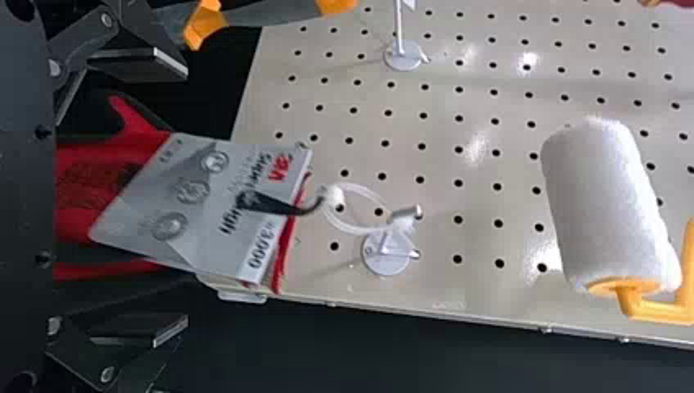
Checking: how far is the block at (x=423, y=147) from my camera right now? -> I can't find the block in this picture.
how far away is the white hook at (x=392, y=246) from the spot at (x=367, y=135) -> Measured in 3D, the distance from the spot at (x=367, y=135) to the white hook at (x=392, y=246) is 3.7 inches.
